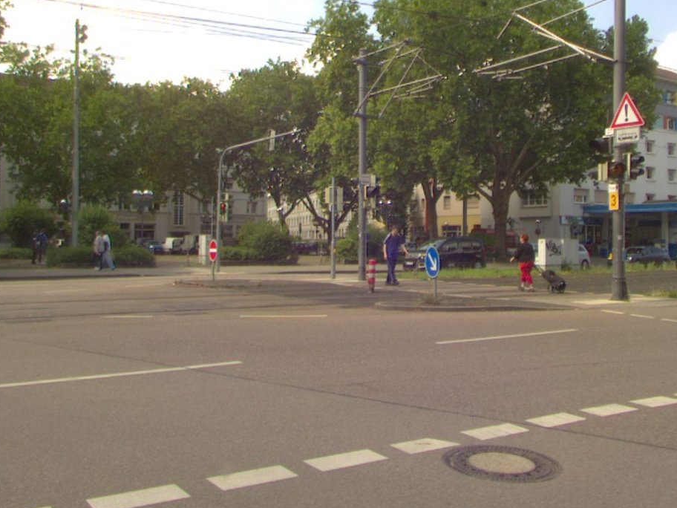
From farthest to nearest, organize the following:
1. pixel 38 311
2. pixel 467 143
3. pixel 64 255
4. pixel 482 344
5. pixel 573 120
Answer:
pixel 573 120 > pixel 467 143 > pixel 64 255 > pixel 38 311 > pixel 482 344

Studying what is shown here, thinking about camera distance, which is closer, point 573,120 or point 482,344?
point 482,344

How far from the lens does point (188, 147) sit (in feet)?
215

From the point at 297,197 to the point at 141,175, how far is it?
17259 mm

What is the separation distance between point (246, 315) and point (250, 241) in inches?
1091

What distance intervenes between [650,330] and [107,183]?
53.4 meters

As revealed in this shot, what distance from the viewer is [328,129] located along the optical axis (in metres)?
58.6

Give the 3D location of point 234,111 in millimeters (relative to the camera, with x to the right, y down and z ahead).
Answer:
(-9922, -13096, 68556)

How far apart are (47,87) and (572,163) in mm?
44553

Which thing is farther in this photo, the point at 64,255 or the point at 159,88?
the point at 159,88

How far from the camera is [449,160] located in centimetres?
4678

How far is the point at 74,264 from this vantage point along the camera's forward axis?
34.5 metres

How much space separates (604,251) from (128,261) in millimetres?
52398

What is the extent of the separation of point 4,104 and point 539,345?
57.3 m

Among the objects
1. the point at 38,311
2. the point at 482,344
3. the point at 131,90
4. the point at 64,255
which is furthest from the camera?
the point at 131,90

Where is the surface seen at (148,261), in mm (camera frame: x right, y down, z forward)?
(-9525, 325, 36476)

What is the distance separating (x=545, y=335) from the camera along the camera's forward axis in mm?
11240

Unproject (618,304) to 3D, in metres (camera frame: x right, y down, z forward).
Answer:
(6.05, 1.04, 15.87)

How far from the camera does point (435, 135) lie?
161 feet

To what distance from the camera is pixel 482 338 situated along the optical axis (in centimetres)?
1078

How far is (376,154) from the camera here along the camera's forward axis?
171 ft

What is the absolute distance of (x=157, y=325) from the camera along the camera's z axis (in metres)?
11.6

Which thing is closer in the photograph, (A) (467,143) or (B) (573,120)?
(A) (467,143)
